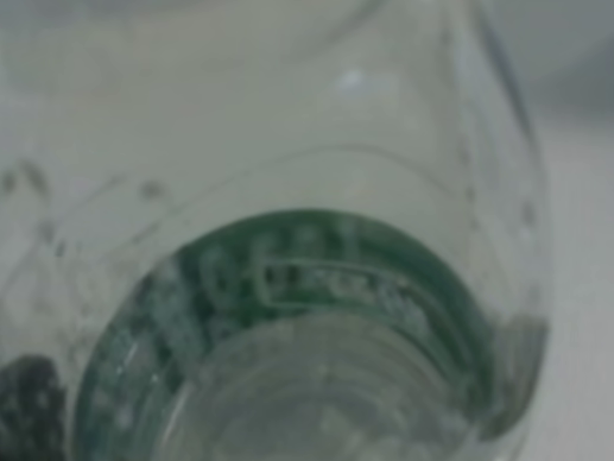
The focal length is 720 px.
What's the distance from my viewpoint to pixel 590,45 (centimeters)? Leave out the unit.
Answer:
26.1
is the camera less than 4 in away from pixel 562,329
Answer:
No
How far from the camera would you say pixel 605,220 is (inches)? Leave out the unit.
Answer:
8.3
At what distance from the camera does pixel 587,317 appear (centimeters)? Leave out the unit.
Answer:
18.9
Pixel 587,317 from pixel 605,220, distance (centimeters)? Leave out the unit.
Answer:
3.5
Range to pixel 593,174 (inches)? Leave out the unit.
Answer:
8.7
